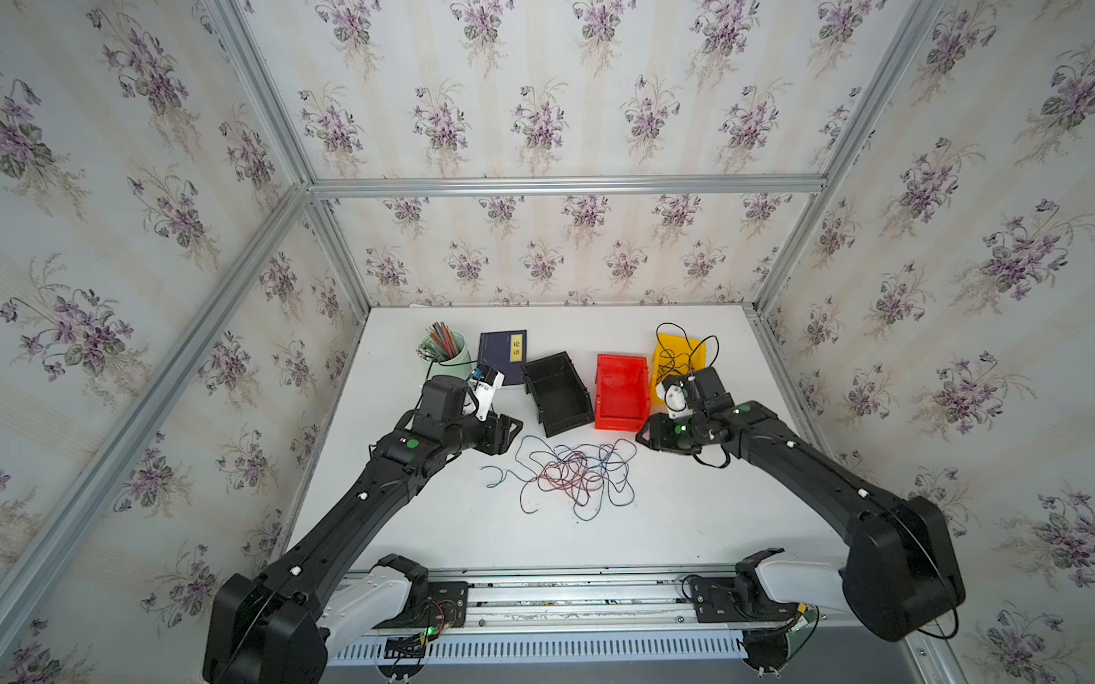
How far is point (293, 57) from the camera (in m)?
0.784
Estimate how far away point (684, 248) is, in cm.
114.3
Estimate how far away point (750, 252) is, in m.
1.142
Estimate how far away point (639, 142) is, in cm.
93.1
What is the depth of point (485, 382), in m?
0.709
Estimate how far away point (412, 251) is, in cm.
113.3
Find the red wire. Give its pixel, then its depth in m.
(580, 477), 0.892 m
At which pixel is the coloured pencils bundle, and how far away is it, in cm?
(439, 342), 97.3 cm
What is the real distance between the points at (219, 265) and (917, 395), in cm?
129.5
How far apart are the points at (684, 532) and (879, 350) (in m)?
0.559
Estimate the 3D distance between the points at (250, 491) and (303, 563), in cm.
50.1
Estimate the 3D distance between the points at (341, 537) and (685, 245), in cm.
101.6
